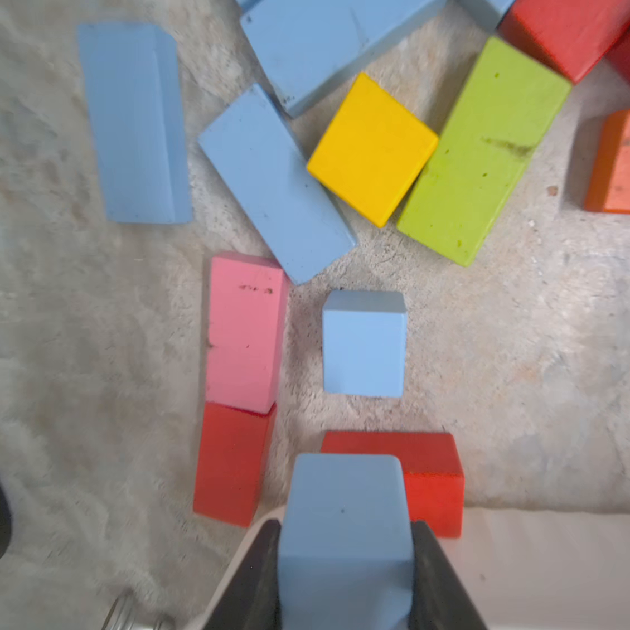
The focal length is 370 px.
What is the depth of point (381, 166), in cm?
11.1
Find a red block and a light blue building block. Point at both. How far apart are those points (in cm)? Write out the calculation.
Red block: pixel (427, 453), depth ≈ 15.3 cm
Light blue building block: pixel (345, 548), depth ≈ 7.3 cm
Difference across the image ≈ 3.4 cm
Depth difference = 15.3 - 7.3 = 8.0 cm
Distance = sqrt(difference across the image^2 + depth difference^2) = sqrt(3.4^2 + 8.0^2) = 8.7 cm
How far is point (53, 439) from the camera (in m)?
0.187
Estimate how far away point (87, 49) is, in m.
0.119
